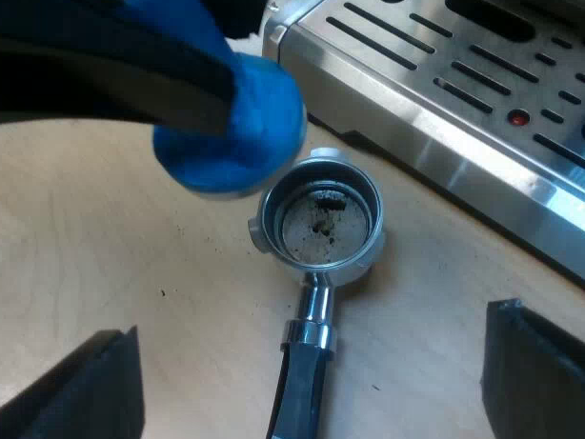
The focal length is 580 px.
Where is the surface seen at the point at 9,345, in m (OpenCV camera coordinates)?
(-0.158, 0.070, 0.328)

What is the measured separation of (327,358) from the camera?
27.3 centimetres

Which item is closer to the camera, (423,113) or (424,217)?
(423,113)

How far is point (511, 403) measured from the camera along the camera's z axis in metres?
0.097

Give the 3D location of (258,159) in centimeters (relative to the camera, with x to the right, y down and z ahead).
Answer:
(-1.0, -1.8, 17.5)

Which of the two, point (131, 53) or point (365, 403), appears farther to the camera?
point (365, 403)

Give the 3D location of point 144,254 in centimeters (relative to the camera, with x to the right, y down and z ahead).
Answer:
(-8.8, 2.1, 34.7)

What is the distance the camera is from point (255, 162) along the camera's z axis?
17.5 centimetres

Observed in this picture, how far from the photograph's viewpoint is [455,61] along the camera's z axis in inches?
12.56

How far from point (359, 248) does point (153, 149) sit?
0.127 m

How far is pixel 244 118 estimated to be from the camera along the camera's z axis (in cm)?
16.7

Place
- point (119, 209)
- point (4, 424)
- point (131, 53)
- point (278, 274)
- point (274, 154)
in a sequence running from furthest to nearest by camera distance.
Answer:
point (119, 209), point (278, 274), point (274, 154), point (131, 53), point (4, 424)

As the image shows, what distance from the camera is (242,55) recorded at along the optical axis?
0.177 m

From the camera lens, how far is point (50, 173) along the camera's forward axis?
388 mm

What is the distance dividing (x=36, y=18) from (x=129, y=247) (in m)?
0.236

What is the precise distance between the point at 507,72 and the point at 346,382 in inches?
7.21

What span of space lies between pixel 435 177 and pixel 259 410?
0.504ft

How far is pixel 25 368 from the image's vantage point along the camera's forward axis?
320 mm

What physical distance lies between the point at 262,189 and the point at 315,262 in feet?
0.338

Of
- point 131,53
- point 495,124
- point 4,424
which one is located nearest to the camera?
point 4,424

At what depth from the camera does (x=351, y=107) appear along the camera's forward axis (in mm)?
334

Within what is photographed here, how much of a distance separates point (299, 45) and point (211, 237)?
124 millimetres

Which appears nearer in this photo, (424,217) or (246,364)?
(246,364)
